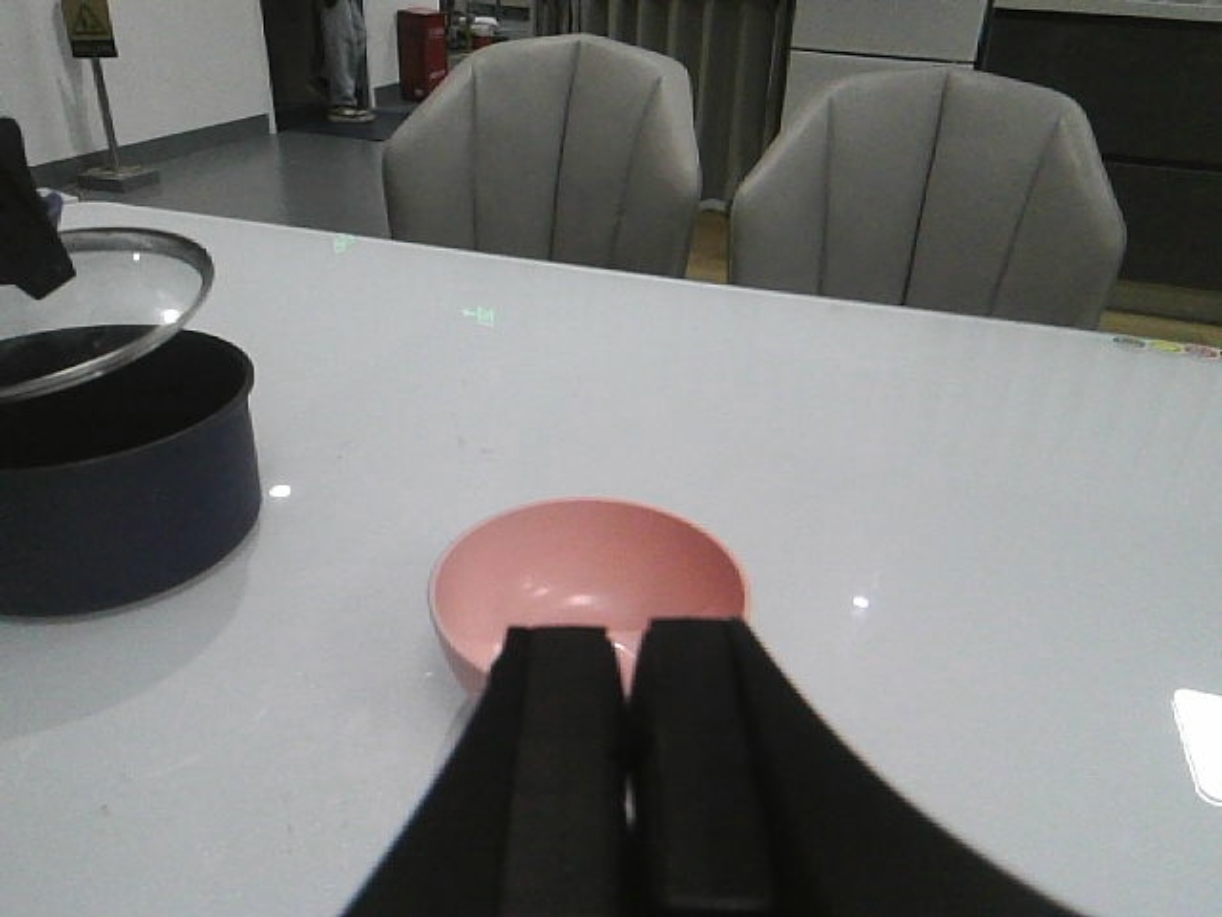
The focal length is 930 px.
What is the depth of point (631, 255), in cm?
128.3
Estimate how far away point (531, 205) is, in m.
1.346
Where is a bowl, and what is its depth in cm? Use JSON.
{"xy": [587, 575], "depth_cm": 45.3}
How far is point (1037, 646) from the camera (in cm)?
45.3
